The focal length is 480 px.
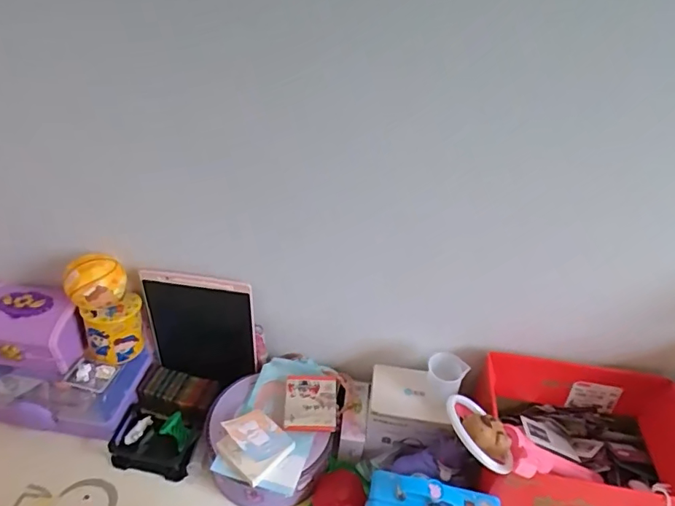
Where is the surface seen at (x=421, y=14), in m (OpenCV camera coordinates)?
(0.069, -0.195, 0.394)

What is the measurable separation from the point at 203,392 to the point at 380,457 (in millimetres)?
336

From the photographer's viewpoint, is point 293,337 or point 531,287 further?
point 293,337

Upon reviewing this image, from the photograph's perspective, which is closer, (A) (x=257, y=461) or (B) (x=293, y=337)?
(A) (x=257, y=461)

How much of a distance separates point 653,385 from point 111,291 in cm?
86.5

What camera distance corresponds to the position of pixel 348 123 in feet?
1.553

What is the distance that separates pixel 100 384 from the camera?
0.805 metres

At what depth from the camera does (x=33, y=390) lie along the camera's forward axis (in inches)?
34.95

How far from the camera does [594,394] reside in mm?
769

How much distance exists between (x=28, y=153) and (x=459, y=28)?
61.6 centimetres

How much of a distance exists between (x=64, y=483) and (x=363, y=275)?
1.996ft

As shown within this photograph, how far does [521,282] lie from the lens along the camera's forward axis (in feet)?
2.428

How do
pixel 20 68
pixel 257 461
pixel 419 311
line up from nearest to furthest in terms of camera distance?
pixel 20 68 → pixel 257 461 → pixel 419 311

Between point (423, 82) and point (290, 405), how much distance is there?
21.89 inches

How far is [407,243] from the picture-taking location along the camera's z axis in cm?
69.4

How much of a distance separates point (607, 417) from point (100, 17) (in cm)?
86.8

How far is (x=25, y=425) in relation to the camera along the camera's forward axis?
876 millimetres

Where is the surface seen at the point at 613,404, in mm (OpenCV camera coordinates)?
(443, 243, 772)

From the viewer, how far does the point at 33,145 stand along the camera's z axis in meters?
0.677

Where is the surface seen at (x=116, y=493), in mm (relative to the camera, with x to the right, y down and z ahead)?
(-363, 396, 790)

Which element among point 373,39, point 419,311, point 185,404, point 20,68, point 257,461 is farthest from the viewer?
point 185,404

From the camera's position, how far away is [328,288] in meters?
0.761

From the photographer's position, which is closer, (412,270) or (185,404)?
(412,270)
